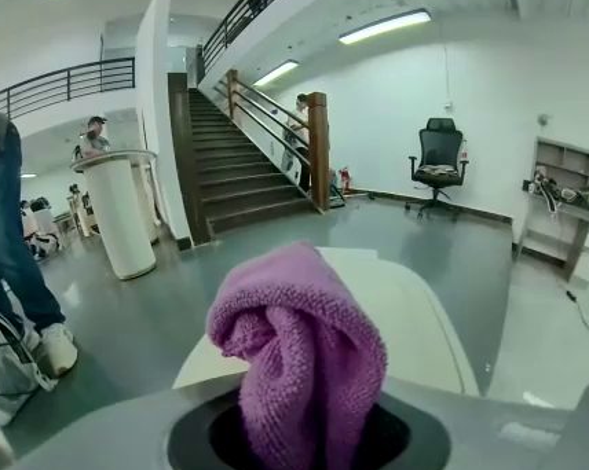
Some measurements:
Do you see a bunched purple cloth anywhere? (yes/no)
yes
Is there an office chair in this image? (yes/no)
yes
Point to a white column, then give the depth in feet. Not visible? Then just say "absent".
[127, 213], 4 feet
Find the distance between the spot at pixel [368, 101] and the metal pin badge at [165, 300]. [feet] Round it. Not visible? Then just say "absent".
absent
